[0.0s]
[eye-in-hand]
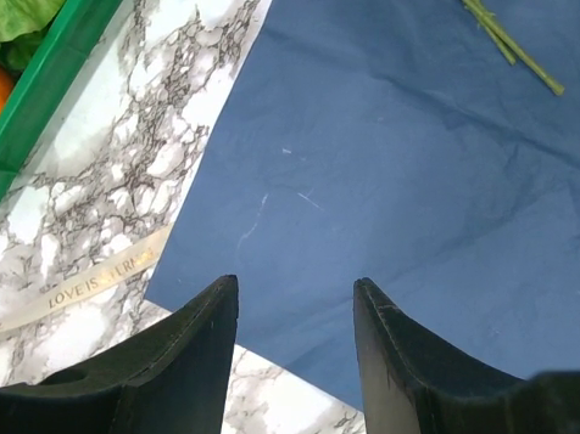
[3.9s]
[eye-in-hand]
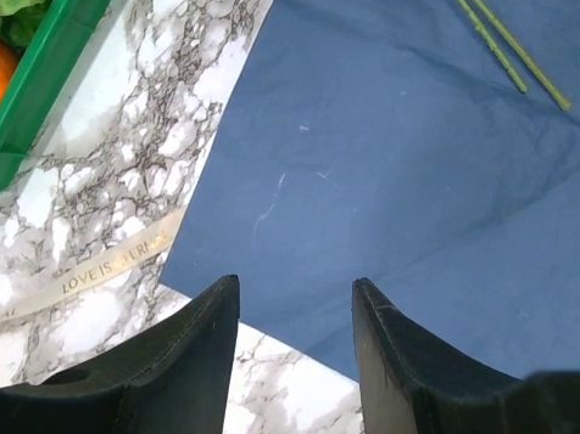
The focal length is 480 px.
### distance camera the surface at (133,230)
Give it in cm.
43.5 cm

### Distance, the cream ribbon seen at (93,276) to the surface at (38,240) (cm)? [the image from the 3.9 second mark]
6.3 cm

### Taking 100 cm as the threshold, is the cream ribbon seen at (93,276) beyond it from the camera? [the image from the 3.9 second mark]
no

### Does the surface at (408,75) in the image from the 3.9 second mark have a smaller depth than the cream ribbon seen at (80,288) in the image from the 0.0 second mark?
yes

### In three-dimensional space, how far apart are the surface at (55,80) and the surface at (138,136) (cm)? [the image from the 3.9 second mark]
8.4 cm

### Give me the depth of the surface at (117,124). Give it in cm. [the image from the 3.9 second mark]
43.2 cm

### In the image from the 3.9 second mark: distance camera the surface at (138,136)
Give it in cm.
42.9 cm

